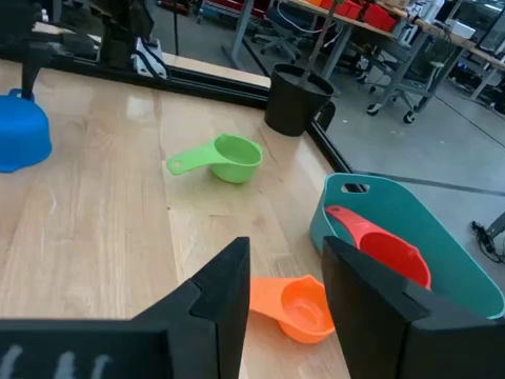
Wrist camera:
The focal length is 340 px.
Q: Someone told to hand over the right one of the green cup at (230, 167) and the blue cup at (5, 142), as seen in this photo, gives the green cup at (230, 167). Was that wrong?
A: No
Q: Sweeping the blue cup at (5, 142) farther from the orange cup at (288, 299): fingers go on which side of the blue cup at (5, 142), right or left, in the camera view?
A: Right
